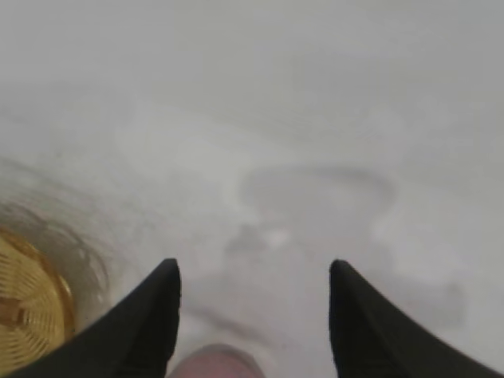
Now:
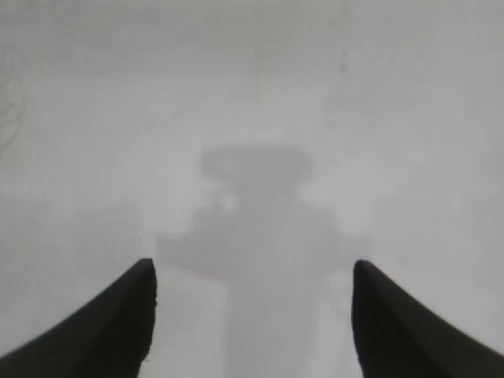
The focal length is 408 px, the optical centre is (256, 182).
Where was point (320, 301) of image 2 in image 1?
out of view
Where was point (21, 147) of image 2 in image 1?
out of view
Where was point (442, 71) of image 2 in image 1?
out of view
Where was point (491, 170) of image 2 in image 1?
out of view
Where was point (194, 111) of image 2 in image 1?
out of view
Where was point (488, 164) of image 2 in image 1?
out of view
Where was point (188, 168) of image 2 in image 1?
out of view
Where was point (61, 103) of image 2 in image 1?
out of view
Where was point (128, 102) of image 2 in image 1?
out of view
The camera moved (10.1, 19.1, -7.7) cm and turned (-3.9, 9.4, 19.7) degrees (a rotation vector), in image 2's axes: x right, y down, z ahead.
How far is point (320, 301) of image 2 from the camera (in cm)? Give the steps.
Match in image 1: out of view, so can't triangulate
Depth by eye ≈ 32.0 cm
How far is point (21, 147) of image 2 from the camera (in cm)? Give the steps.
Match in image 1: out of view, so can't triangulate
Depth by eye ≈ 32.0 cm
